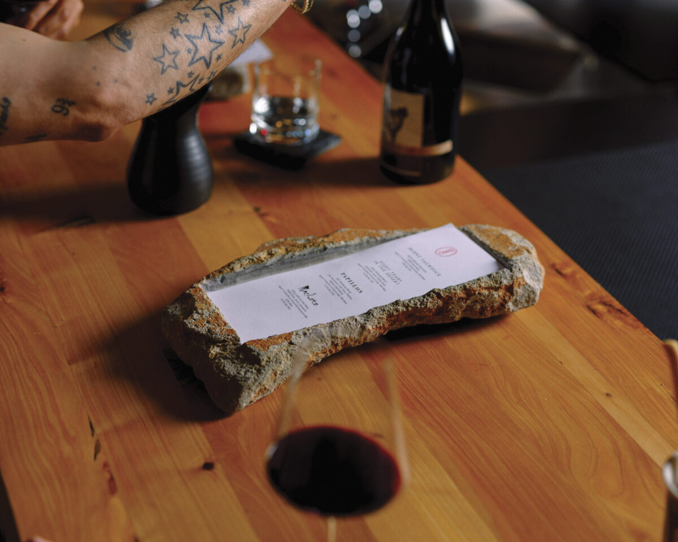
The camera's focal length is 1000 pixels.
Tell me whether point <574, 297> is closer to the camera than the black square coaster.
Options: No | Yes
Yes
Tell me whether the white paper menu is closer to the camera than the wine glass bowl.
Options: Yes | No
No
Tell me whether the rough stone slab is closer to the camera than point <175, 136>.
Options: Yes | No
Yes
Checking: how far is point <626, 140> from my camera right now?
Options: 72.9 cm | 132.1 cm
132.1 cm
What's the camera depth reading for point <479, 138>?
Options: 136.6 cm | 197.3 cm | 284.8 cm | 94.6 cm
136.6 cm
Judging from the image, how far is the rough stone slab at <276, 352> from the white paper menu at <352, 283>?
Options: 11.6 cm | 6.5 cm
11.6 cm
